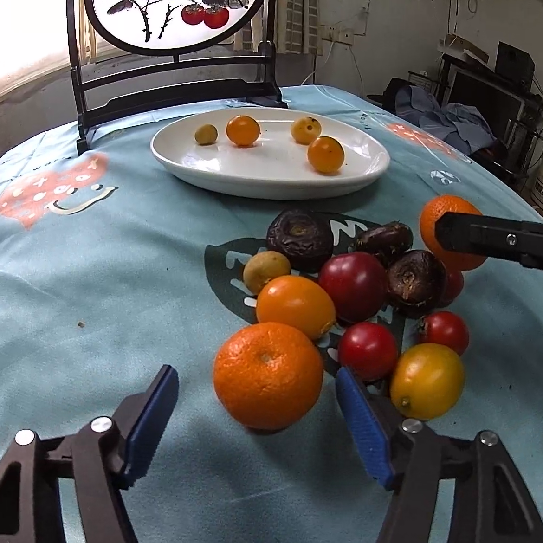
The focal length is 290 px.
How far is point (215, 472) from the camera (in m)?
0.106
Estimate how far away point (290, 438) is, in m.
0.117
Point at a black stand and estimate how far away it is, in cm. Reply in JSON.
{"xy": [173, 88], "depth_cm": 38.6}
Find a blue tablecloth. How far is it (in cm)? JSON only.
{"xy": [71, 302], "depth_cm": 16.0}
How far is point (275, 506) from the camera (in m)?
0.096
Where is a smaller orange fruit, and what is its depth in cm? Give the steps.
Position in the image: (296, 305)
Edge pixels: (259, 292), (336, 317)
Size in pixels = √((336 − 259)² + (317 − 292)²) = 81 px
Real size ≈ 4.0 cm
Depth = focal length × real size ÷ size in pixels = 290 × 4.0 ÷ 81 = 14.3 cm
